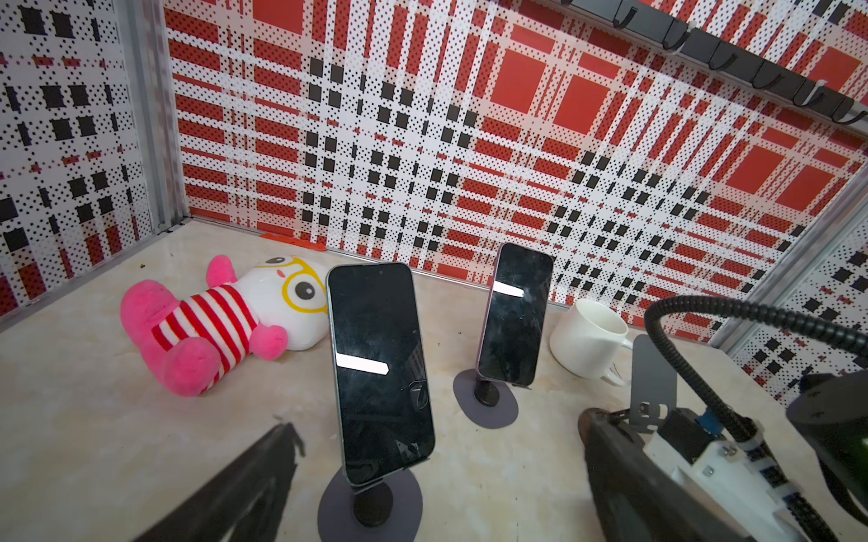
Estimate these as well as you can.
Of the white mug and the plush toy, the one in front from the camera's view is the plush toy.
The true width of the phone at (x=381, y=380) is 7.0 cm.
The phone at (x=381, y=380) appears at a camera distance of 23.2 cm.
